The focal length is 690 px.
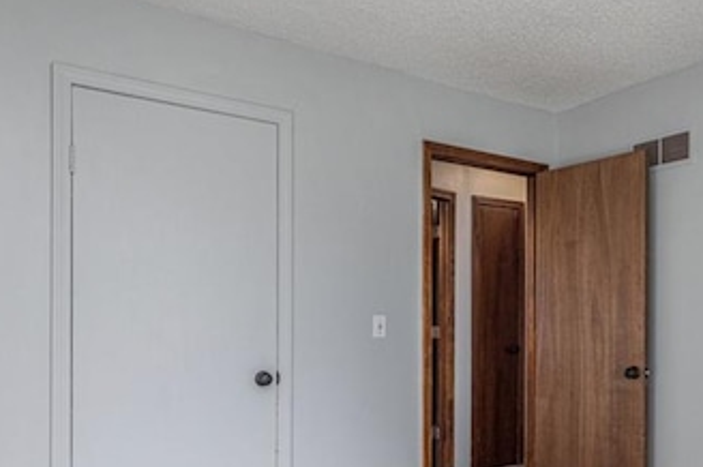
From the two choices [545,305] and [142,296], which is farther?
[545,305]

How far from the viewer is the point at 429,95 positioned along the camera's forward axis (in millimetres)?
3630

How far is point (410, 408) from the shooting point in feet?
11.2

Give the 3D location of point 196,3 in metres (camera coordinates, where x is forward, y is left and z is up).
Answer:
(2.92, 0.58, 0.89)

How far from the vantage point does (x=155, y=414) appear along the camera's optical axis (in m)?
2.81

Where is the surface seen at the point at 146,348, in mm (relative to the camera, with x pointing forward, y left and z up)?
(2817, 771, -453)

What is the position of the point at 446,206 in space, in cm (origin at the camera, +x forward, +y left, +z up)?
(490, -69, 19)

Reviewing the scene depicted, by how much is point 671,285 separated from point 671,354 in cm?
34

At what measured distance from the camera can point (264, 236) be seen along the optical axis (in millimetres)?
3093

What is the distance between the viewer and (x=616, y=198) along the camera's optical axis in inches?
132

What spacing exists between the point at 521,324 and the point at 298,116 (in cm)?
278

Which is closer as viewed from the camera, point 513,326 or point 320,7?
point 320,7

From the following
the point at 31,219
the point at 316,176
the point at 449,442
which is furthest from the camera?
the point at 449,442

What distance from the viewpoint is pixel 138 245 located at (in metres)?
2.84

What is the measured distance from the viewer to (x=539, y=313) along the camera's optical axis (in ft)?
12.6

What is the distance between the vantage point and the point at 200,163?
9.79 ft

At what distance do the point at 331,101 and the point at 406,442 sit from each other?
1.69m

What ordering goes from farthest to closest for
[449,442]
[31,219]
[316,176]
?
[449,442], [316,176], [31,219]

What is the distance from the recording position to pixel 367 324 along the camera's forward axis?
332 cm

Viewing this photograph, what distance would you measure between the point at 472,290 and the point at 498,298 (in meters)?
0.25

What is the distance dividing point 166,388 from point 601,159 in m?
2.39

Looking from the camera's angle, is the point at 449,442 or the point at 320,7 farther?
the point at 449,442

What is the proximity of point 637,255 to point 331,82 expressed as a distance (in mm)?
1692
